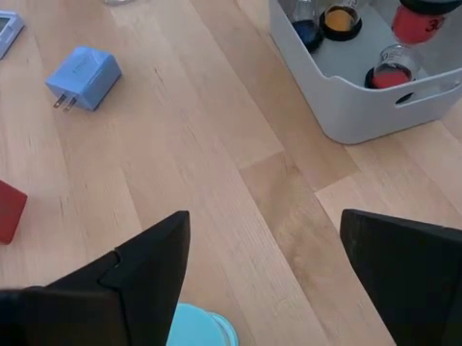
> Determine whether the grey moulded bin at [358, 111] or the pale blue plug-shaped cube is closer to the gripper's fingertip.
the grey moulded bin
